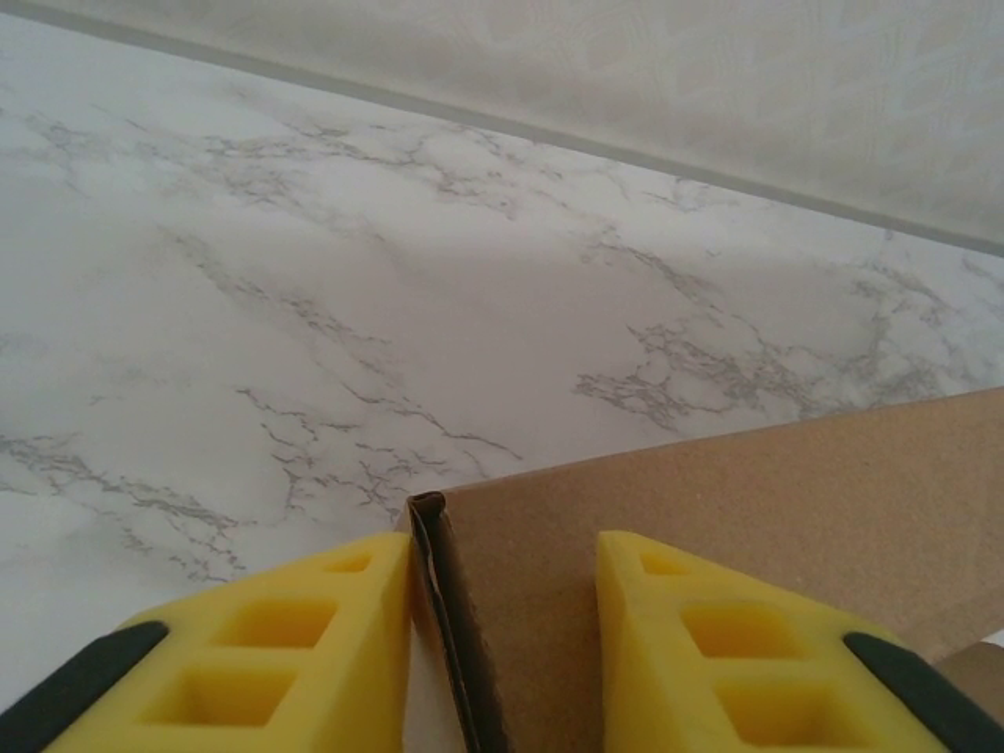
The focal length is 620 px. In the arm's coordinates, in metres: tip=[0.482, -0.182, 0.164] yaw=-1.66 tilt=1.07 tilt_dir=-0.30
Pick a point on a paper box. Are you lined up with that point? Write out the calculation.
Paper box: at (753, 502)
Going straight down, the gripper lands at: (506, 565)
Error right in the image: about 0.056 m
Error up in the image: about 0.018 m
Image right, in the arm's axes = (cos(yaw), sin(yaw)) = (cos(-1.66), sin(-1.66)) = (-0.089, -0.996)
Image up, in the arm's axes = (-sin(yaw), cos(yaw)) = (0.996, -0.089)
Move = error right * image right + error up * image up = 0.056 * (-0.089, -0.996) + 0.018 * (0.996, -0.089) = (0.013, -0.057) m
Target = tip + move = (0.482, -0.182) + (0.013, -0.057) = (0.495, -0.239) m
Distance to move = sqrt(0.013^2 + (-0.057)^2) = 0.058 m
Lined up (within 0.02 m)? 0.058 >= 0.02, so no
